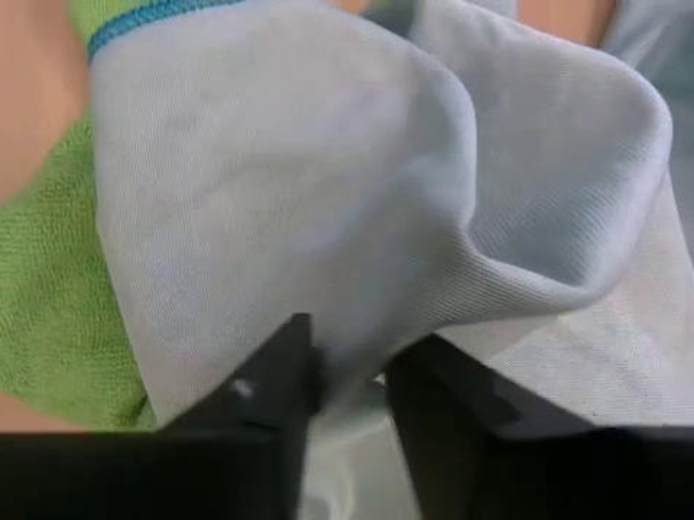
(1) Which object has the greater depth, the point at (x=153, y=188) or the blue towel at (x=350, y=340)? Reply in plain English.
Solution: The point at (x=153, y=188) is deeper.
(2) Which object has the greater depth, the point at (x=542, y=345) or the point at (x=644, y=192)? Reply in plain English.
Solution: The point at (x=542, y=345) is deeper.
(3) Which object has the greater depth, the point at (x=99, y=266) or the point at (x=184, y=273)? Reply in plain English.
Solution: The point at (x=99, y=266) is deeper.
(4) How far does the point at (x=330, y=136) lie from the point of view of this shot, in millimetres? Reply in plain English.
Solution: 122 millimeters, roughly.
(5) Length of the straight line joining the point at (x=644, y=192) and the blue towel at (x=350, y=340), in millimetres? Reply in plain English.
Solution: They're about 75 millimeters apart.
